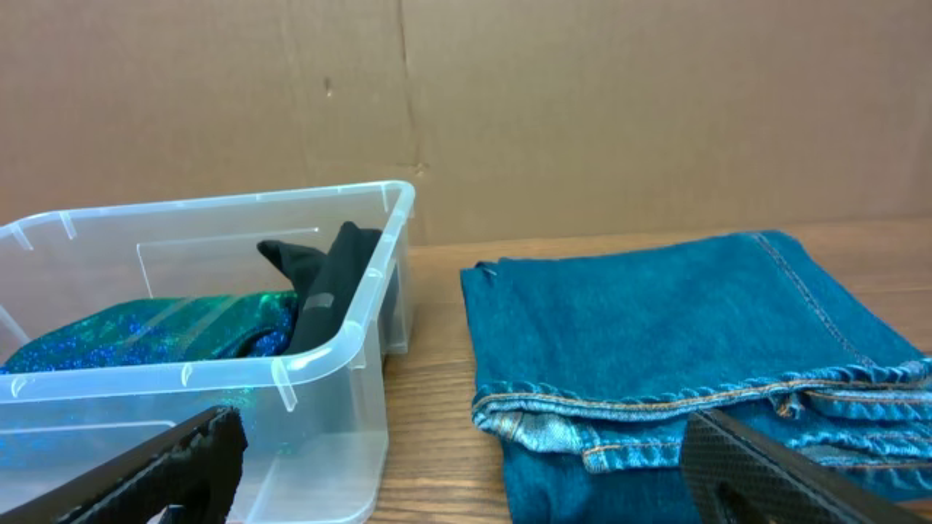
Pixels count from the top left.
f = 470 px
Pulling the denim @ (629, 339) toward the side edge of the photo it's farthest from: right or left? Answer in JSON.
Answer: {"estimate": "left"}
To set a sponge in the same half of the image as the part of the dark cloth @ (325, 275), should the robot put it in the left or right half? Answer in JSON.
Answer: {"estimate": "left"}
